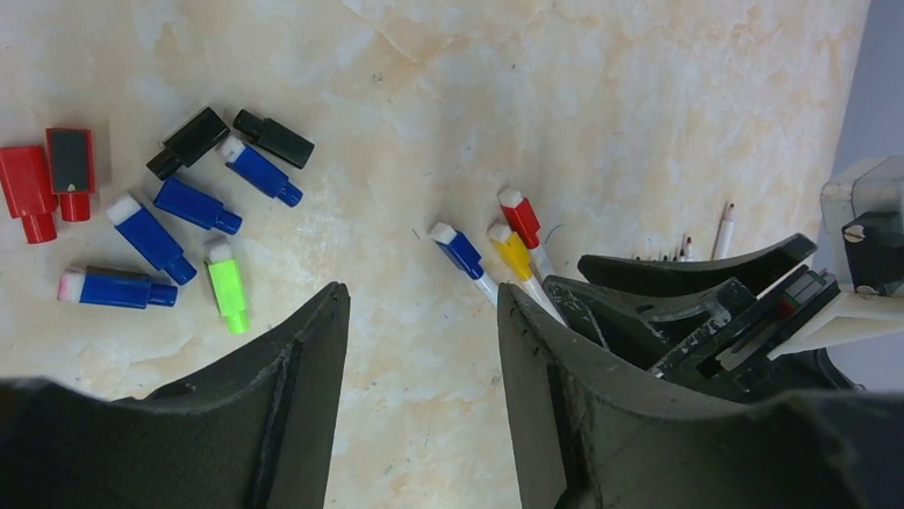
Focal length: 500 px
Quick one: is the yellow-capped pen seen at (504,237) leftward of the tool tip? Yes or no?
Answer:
no
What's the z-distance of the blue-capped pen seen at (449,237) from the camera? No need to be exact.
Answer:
around 0.27 m
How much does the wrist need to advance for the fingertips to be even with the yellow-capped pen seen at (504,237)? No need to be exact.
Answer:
around 0.10 m
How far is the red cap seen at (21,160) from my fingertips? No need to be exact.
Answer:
around 0.14 m
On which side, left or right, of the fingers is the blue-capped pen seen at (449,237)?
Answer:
right
